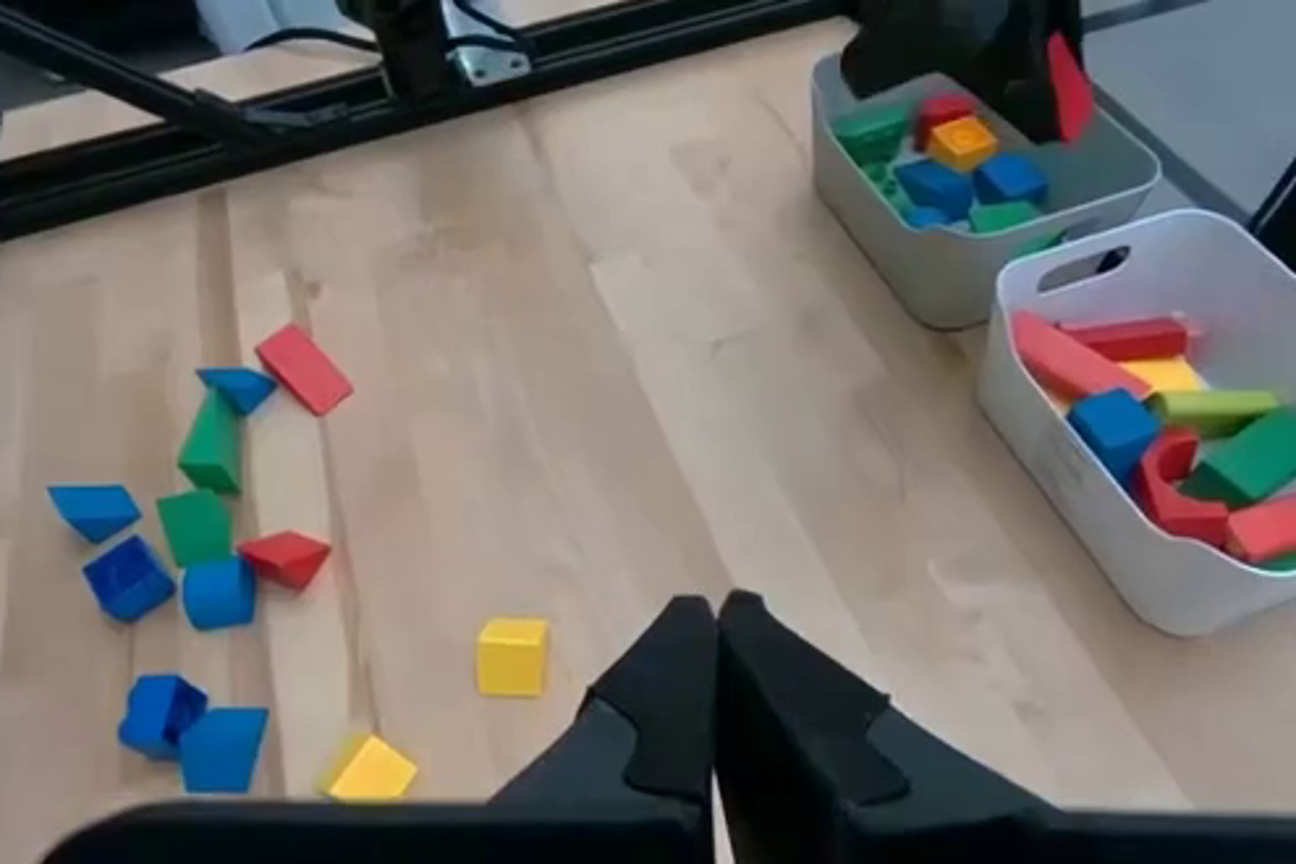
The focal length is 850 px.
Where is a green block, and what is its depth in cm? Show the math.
Position in the image: (197, 524)
Opposite edges: (189, 494), (205, 560)
Span in the image = √((205 - 189)² + (560 - 494)²) = 68 px
True span ≈ 3.7 cm
Depth = focal length × true span / span in the image = 850 × 3.7 / 68 = 46.2 cm
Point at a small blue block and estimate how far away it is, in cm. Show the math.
Position in the image: (126, 577)
Opposite edges: (107, 549), (148, 610)
Span in the image = √((148 - 107)² + (610 - 549)²) = 73 px
True span ≈ 4.0 cm
Depth = focal length × true span / span in the image = 850 × 4.0 / 73 = 46.6 cm
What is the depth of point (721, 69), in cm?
70.4
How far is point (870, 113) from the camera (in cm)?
59.5
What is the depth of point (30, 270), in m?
0.629
